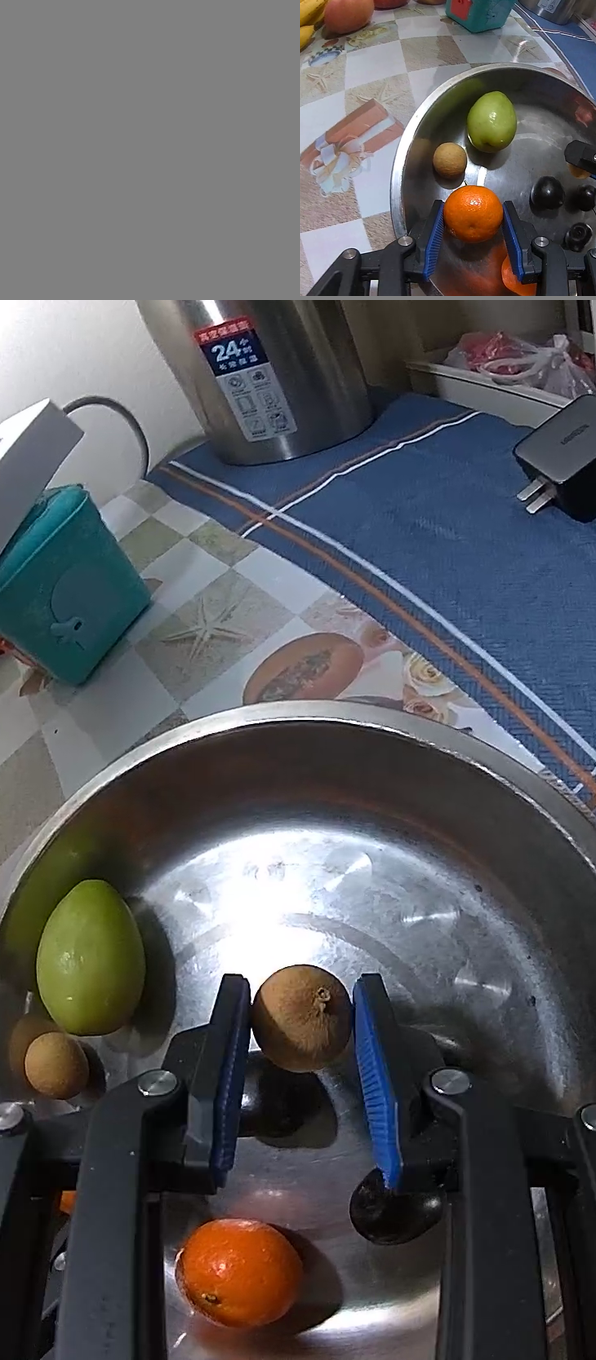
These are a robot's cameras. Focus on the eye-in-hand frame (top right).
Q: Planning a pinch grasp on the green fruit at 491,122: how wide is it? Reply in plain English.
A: The green fruit at 491,122 is approximately 0.038m in width.
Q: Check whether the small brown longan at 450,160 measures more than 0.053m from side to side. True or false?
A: false
